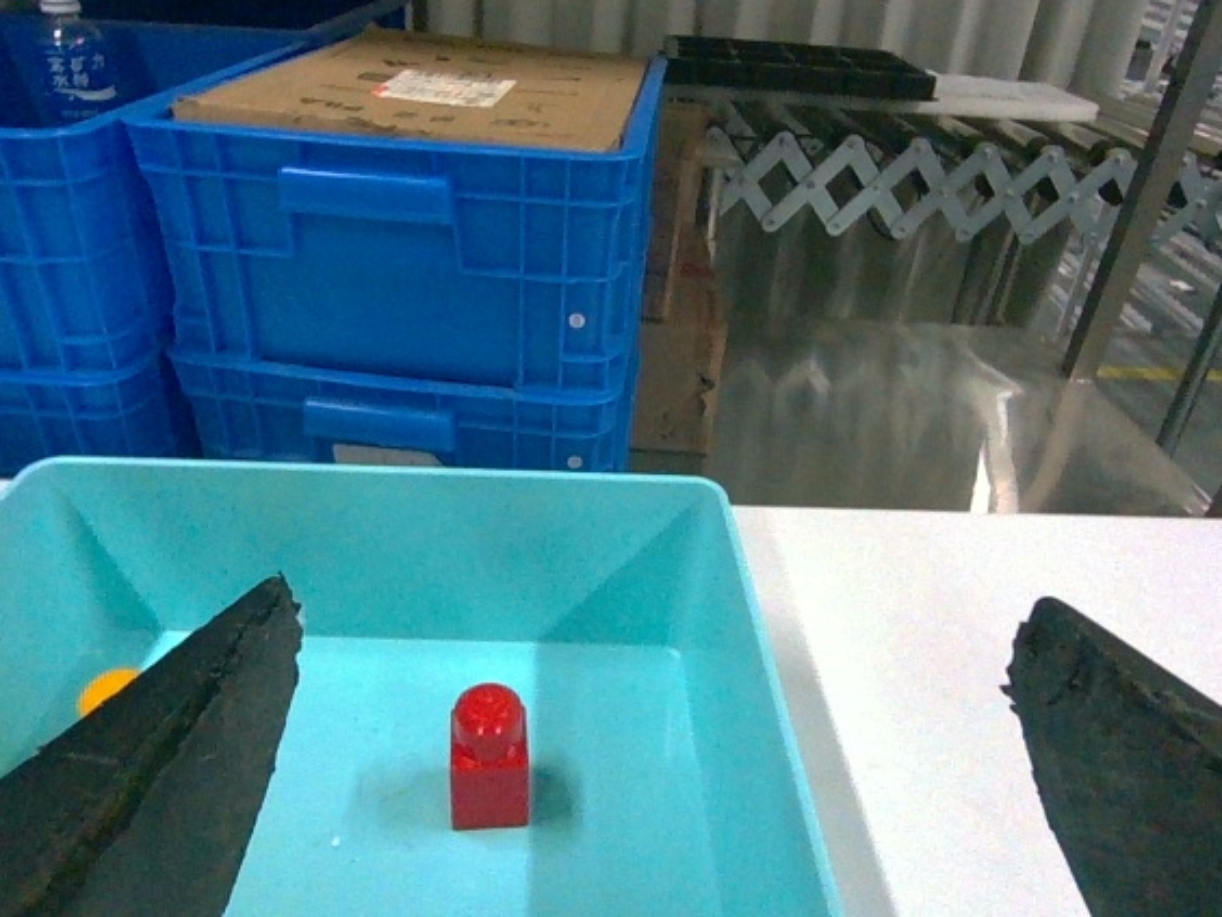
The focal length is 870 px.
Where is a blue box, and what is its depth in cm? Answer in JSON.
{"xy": [594, 592], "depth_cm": 42.3}
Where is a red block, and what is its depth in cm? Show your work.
Pixel: (488, 759)
Edge pixels: (490, 683), (490, 827)
Apparent size = 827 − 683 = 144 px
Real size ≈ 5.9 cm
Distance = focal length × real size / apparent size = 870 × 5.9 / 144 = 35.6 cm
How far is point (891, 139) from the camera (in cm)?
140.9
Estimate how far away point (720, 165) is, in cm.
136.4
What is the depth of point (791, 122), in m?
1.415
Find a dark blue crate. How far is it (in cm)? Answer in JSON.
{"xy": [479, 265], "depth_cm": 53.7}
